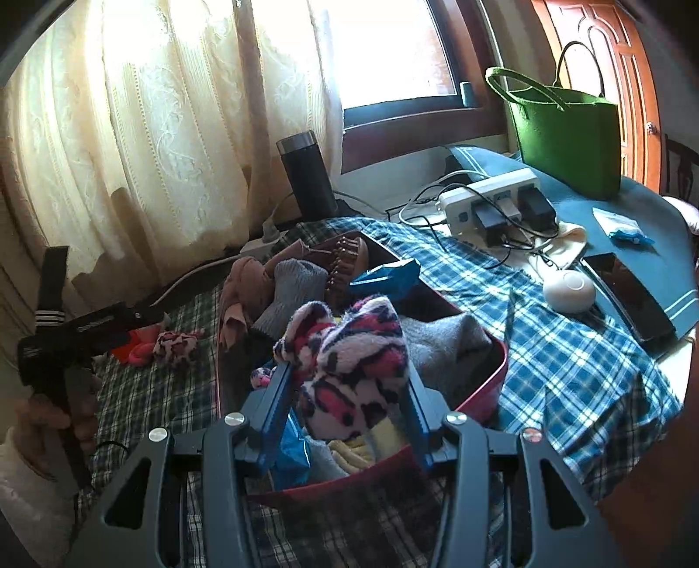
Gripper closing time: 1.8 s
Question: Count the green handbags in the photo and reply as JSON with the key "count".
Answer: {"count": 1}

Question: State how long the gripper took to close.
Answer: 1.8 s

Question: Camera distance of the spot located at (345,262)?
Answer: Around 25.7 centimeters.

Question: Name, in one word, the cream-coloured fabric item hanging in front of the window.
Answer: Curtain

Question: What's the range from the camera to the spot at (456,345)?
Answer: Around 13.2 centimeters.

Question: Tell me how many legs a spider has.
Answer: A spider has eight legs.

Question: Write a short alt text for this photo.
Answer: Robot gripper holding a fuzzy patterned item above a bin

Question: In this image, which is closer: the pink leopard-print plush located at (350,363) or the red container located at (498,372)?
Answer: The pink leopard-print plush.

